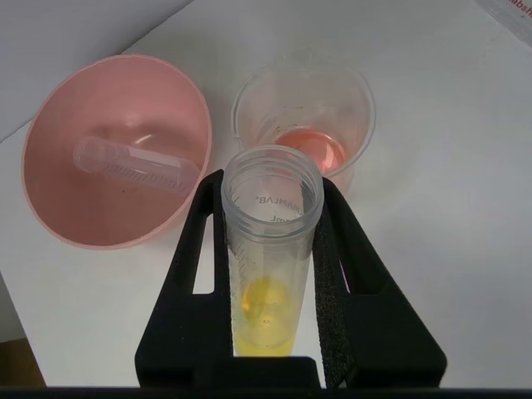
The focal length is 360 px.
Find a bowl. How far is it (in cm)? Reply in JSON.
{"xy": [128, 101], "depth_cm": 31.0}
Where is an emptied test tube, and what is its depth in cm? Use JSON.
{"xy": [266, 230], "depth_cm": 10.5}
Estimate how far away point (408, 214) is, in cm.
28.1
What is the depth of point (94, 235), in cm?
27.3
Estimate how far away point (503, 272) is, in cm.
25.8
